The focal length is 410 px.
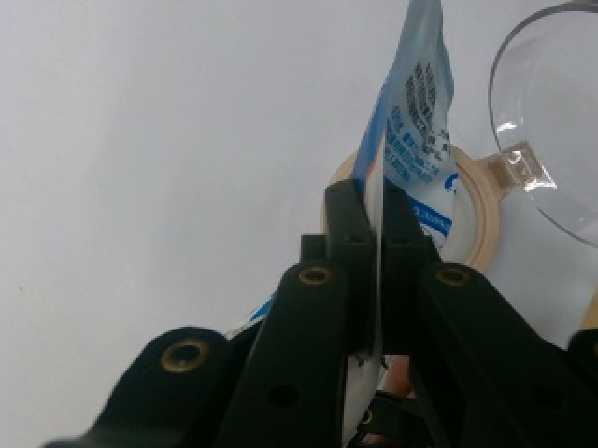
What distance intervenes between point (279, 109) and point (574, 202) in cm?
19.8

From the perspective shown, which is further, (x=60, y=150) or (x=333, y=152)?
(x=60, y=150)

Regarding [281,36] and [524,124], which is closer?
[524,124]

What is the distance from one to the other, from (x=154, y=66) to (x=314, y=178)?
0.143 m

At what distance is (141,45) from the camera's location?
303 mm

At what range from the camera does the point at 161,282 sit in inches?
11.67

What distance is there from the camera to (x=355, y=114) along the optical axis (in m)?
0.275

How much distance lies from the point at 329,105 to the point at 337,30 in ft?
0.172

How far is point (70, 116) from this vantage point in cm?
31.2

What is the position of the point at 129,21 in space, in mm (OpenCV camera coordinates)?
(-122, -148, 305)

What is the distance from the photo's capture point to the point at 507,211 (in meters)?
0.259

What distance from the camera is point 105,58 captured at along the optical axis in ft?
1.010

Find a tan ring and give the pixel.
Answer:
[477, 232]

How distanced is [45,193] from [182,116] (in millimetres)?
117

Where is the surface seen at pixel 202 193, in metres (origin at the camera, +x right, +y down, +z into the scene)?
(-0.067, -0.022, 0.293)

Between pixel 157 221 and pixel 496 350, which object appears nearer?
pixel 496 350

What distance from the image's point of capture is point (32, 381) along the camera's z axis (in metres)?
0.312

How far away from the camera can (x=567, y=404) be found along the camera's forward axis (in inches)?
1.92
